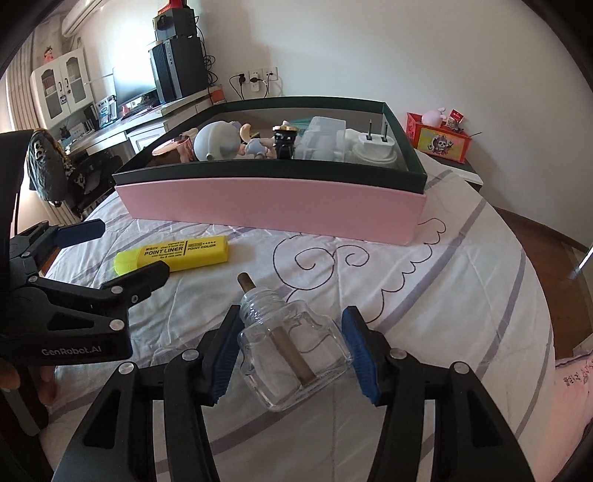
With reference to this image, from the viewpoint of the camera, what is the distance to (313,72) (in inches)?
36.86

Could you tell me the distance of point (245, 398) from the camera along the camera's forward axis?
0.317ft

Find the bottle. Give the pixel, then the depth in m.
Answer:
(292,352), 0.090 m

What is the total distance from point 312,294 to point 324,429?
3.06 inches

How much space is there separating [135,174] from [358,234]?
0.20 m

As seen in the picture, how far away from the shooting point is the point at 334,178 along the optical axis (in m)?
0.13

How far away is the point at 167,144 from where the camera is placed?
20.1 cm

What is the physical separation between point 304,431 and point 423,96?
1.40 m

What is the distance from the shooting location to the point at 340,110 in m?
0.28

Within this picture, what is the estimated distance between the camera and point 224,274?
0.491 feet

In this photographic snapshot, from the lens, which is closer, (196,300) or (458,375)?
(458,375)

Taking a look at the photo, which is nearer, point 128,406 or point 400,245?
point 128,406

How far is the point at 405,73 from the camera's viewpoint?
2.619ft

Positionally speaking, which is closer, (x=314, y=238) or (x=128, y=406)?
(x=128, y=406)

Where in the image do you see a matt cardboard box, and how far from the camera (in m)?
(275, 208), 0.159 m

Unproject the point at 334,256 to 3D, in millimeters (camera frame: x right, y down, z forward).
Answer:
(29, 1, 153)

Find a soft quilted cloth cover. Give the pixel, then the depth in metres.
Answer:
[444, 296], 0.121 metres

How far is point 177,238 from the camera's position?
0.18 metres

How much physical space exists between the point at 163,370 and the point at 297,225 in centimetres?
12.9

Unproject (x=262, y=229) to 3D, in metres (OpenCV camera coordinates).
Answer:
(-0.024, -0.019, 0.178)
